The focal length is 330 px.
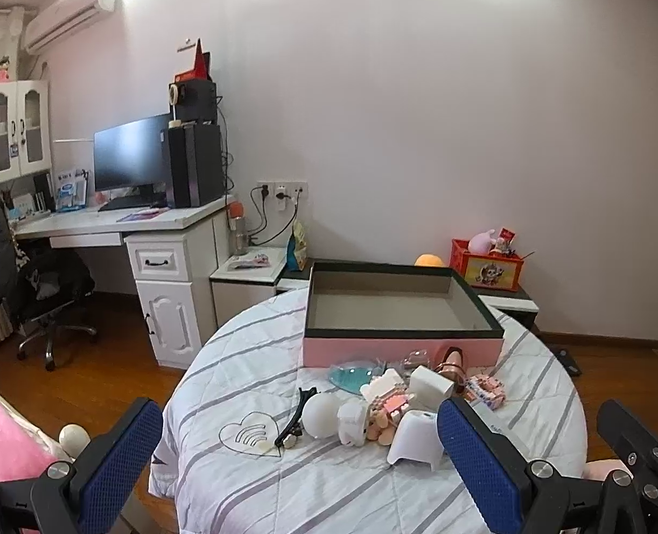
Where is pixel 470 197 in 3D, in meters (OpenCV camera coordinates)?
(0.699, -0.352, 1.508)

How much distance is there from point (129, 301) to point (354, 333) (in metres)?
2.059

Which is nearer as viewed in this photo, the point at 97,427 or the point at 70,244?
the point at 97,427

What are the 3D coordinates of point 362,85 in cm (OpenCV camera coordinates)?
(17.1, -85.2, 138.6)

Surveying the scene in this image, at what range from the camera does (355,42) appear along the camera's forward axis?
130.8 centimetres

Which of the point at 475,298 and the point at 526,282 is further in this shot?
the point at 526,282

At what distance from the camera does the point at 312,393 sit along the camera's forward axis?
0.366 meters

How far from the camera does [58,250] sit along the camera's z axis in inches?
54.65

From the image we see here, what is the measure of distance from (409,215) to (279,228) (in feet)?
2.117

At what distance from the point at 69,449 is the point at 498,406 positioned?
0.701 m

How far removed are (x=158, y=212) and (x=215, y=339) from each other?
3.424 ft

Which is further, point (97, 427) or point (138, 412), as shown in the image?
point (97, 427)

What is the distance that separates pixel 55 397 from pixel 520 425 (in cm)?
175.7

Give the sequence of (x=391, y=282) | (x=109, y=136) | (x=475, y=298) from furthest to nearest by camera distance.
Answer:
(x=109, y=136), (x=391, y=282), (x=475, y=298)

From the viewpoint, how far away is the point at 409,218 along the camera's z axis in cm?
158.1

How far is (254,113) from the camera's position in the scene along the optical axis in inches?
58.06

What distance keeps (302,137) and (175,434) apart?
1.436m

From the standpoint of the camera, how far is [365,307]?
0.570 meters

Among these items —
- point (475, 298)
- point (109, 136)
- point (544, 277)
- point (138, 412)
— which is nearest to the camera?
point (138, 412)

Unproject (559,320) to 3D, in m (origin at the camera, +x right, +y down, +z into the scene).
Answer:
(1.417, 0.279, 1.651)

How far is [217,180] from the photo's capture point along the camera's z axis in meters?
1.466

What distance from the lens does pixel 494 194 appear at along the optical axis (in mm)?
1486

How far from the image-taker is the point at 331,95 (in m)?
1.417
